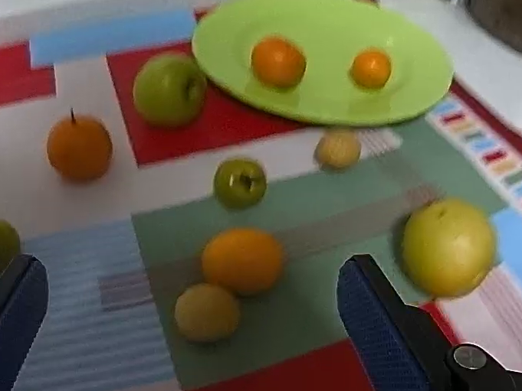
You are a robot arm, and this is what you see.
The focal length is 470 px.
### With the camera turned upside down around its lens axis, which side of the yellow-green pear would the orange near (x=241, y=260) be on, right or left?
right

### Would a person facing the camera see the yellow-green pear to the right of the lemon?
no

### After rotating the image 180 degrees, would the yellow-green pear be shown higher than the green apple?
yes

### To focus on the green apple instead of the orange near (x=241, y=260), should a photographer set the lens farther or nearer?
farther

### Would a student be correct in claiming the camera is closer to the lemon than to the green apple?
yes

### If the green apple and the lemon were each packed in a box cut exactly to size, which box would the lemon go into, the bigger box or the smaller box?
the smaller box

